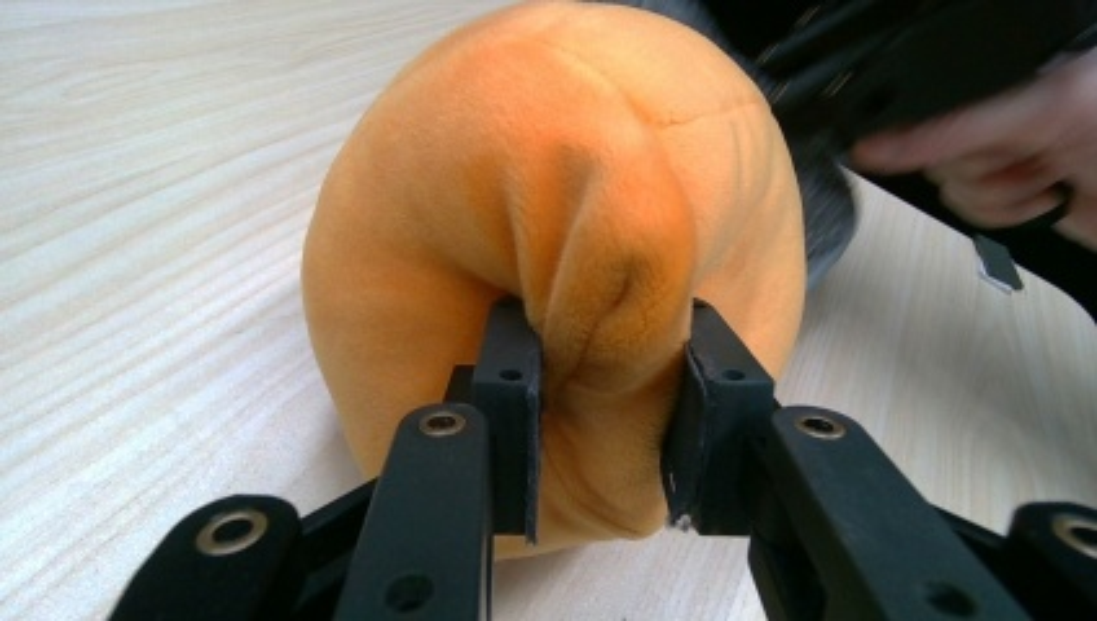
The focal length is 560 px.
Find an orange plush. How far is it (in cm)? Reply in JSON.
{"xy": [609, 322], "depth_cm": 8.0}
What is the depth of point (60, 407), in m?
0.140
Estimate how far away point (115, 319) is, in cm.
15.9
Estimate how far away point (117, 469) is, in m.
0.135
